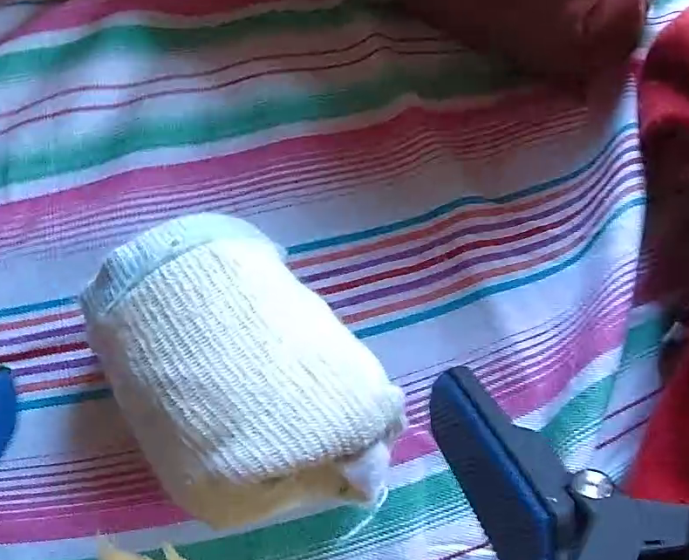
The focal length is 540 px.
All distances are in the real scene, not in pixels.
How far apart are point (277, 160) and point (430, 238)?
0.056m

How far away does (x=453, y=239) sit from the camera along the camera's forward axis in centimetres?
17.2

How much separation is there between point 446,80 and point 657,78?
3.85 inches

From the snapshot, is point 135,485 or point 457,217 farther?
point 457,217

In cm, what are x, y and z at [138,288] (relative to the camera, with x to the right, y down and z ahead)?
(-4.5, 0.2, 11.1)

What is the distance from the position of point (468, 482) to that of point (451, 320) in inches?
2.70

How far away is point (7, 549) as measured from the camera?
0.366 feet

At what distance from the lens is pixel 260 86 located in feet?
0.596

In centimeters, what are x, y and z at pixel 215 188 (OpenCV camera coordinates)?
(-4.1, -2.9, 16.5)

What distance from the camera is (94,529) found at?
0.120m

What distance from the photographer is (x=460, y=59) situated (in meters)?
0.202

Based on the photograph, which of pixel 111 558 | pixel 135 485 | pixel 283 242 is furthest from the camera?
pixel 283 242

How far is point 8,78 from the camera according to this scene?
15.9 cm

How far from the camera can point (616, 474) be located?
0.149 m

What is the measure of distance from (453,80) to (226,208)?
4.09 inches

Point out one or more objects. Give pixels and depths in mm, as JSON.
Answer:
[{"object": "striped cloth", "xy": [138, 146], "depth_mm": 164}, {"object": "white rolled sock", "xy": [243, 363], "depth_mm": 106}]

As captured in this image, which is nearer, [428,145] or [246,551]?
[246,551]

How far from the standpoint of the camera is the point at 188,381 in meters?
0.103
